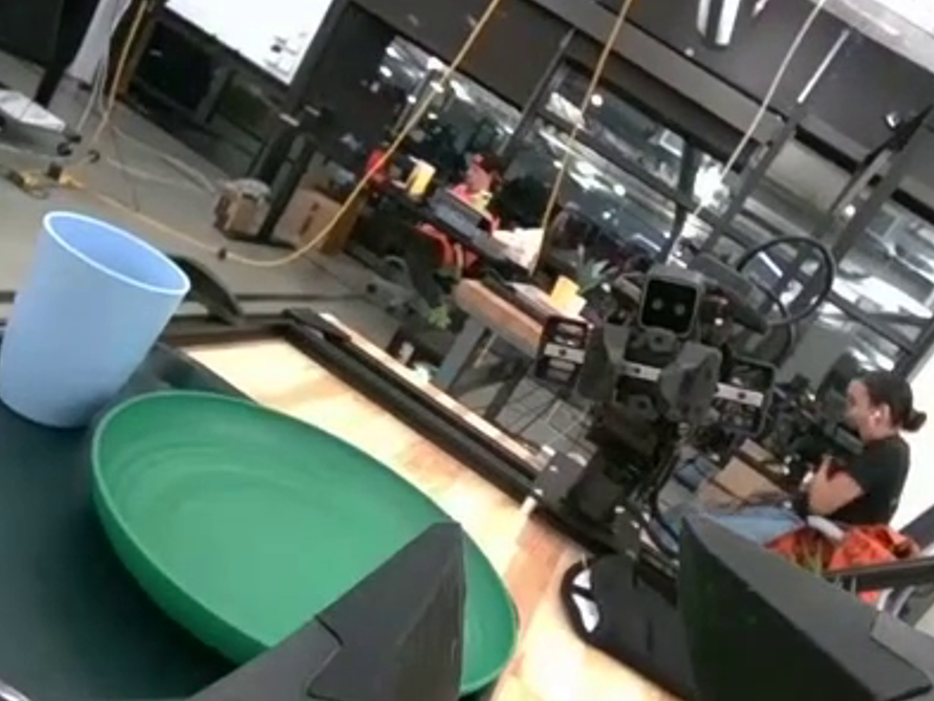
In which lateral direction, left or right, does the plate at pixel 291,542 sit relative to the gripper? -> left
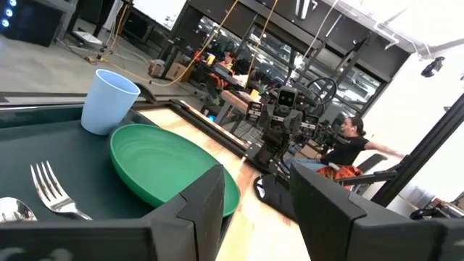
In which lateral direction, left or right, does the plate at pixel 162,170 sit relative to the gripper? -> left
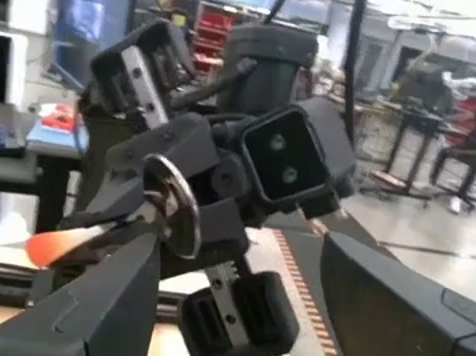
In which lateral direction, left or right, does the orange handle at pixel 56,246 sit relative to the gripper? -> left
